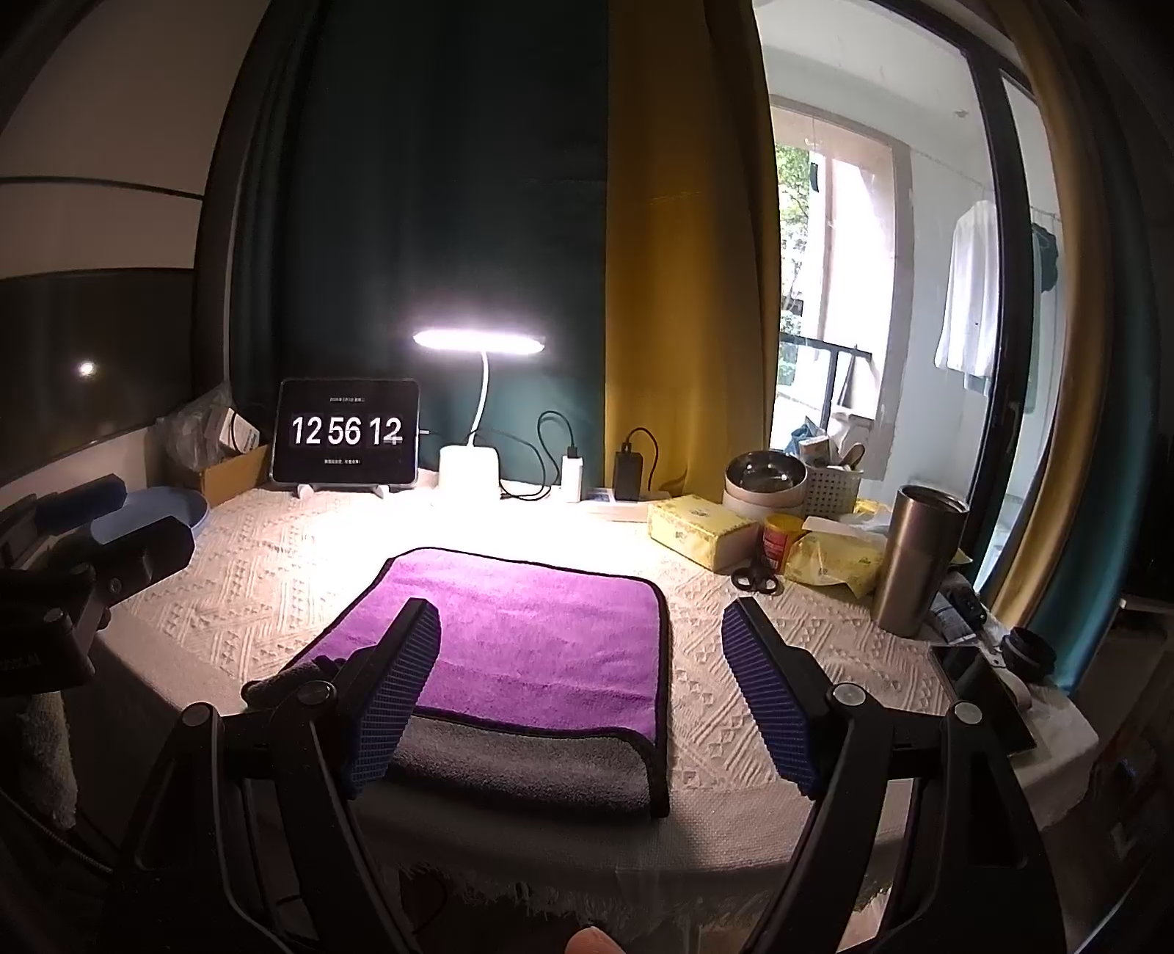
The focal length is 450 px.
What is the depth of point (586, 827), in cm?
20.7
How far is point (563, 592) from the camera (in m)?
0.46
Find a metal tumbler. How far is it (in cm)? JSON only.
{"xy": [927, 518], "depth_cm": 35.1}
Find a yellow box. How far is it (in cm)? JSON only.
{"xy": [698, 528], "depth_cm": 53.8}
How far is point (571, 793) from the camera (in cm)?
21.4
